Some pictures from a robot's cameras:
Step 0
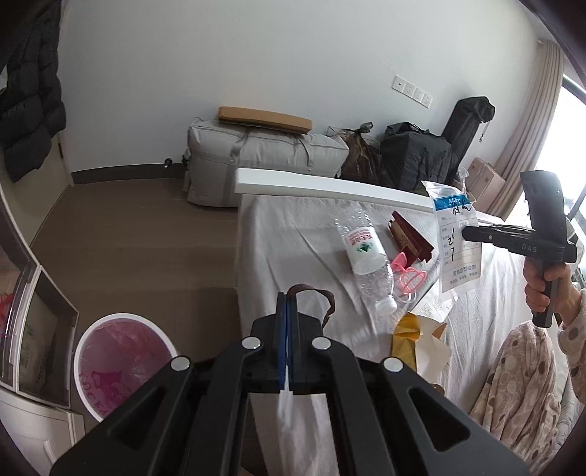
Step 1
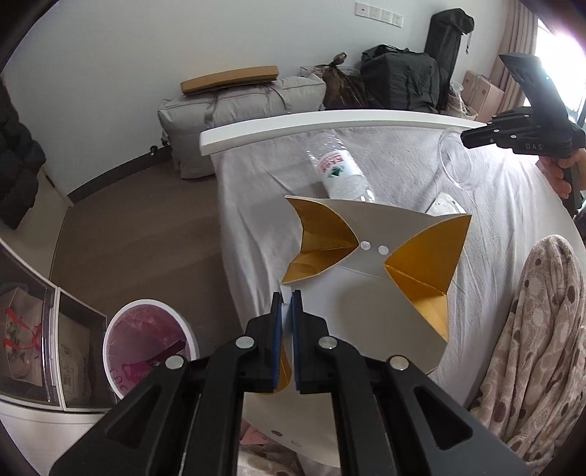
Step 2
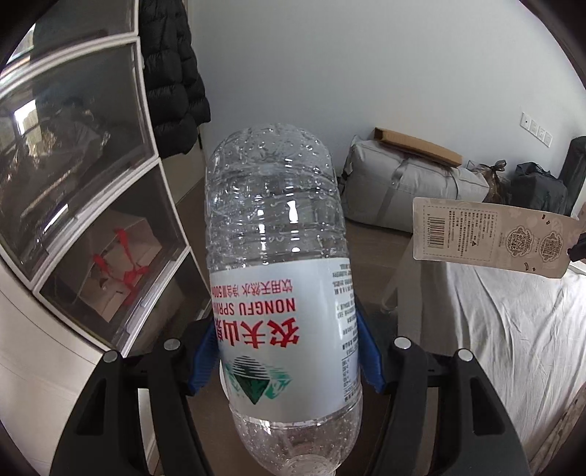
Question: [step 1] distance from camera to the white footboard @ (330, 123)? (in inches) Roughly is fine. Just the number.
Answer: 17

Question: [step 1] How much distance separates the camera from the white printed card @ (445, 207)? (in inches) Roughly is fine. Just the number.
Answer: 14

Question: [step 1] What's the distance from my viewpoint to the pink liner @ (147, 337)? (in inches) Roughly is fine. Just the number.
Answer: 19

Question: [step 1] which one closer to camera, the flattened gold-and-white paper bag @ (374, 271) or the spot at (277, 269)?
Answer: flattened gold-and-white paper bag @ (374, 271)

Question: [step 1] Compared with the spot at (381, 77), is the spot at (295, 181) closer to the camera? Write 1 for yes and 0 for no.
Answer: 1

